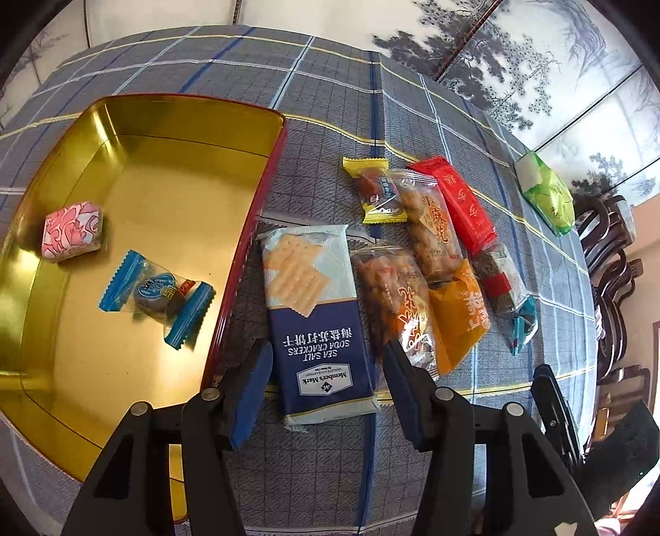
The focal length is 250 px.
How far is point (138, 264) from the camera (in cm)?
12.0
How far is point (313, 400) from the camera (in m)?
0.127
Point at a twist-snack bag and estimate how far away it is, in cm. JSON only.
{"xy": [397, 289], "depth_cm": 15.4}
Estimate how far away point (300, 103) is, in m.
0.210
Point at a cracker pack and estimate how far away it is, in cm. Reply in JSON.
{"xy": [317, 339], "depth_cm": 13.8}
